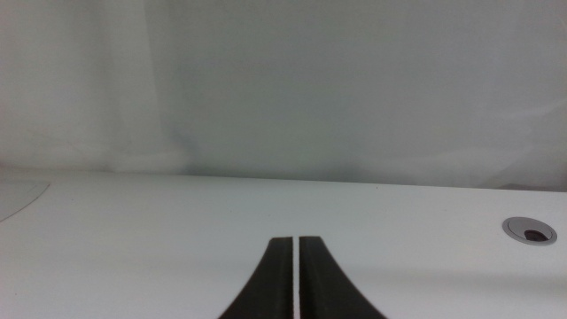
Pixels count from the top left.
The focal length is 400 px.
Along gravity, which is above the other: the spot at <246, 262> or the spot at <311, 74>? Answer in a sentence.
The one that's higher is the spot at <311, 74>.
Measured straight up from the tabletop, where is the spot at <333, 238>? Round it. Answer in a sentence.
Measured up from the tabletop, the spot at <333, 238> is at 0 in.
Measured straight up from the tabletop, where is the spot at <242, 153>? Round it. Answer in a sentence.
Measured up from the tabletop, the spot at <242, 153> is at 1 in.
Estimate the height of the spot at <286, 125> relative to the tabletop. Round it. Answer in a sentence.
Relative to the tabletop, the height of the spot at <286, 125> is 3 in.
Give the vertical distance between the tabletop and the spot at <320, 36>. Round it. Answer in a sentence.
Measured up from the tabletop, the spot at <320, 36> is at 8 in.
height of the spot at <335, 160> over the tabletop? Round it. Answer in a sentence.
Relative to the tabletop, the height of the spot at <335, 160> is 1 in.
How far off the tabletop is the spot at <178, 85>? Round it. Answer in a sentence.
The spot at <178, 85> is 5 in above the tabletop.
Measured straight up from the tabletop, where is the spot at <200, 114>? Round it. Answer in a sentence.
Measured up from the tabletop, the spot at <200, 114> is at 4 in.
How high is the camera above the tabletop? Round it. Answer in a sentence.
The lens's height over the tabletop is 11 in.
